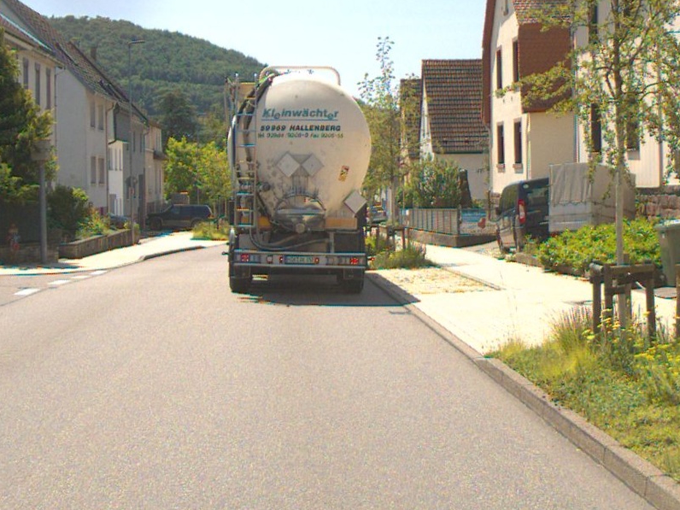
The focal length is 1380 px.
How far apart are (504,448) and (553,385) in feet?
7.01

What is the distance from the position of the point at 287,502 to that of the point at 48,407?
13.5ft

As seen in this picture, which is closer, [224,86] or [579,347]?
[579,347]

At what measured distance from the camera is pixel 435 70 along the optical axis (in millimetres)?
79205

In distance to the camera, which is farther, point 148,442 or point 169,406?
point 169,406

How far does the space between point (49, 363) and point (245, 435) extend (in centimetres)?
523

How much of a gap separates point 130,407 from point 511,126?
41.8 m

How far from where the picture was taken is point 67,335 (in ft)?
56.5

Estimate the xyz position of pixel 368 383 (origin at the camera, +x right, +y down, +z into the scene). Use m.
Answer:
(0.26, 1.11, 12.61)

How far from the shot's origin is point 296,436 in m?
9.69

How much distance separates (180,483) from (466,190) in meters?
63.8

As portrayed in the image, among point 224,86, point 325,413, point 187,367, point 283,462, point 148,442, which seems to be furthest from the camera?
point 224,86

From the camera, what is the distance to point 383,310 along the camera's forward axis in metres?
21.7

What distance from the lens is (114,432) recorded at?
383 inches

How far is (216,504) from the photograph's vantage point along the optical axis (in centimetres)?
734

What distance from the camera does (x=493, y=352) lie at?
14.5 metres

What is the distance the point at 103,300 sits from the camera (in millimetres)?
23541

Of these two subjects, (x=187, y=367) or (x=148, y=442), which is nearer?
(x=148, y=442)

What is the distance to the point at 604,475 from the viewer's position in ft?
27.4

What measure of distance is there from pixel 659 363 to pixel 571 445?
65.1 inches

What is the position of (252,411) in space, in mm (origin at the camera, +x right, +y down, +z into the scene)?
(-688, 1168, 10833)

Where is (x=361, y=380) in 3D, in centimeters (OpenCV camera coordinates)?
(20, 111, 1282)

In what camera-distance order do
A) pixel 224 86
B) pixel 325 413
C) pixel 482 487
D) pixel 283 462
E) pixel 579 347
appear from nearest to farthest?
pixel 482 487 → pixel 283 462 → pixel 325 413 → pixel 579 347 → pixel 224 86
